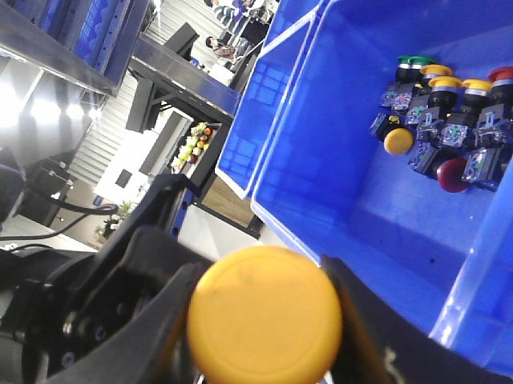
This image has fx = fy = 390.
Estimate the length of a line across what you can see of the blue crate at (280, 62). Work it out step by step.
True span ≈ 33.5 cm
Edge pixels: (230, 185), (295, 24)
Apparent span = √((295 − 230)² + (185 − 24)²) = 174 px
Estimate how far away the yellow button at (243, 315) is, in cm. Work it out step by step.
True span ≈ 3.5 cm
Edge pixels: (188, 315), (341, 315)
Apparent span = 341 − 188 = 153 px
Distance = focal length × true span / apparent span = 390 × 3.5 / 153 = 8.9 cm
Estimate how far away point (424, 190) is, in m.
0.49
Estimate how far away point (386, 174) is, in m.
0.57
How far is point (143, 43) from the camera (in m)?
0.97
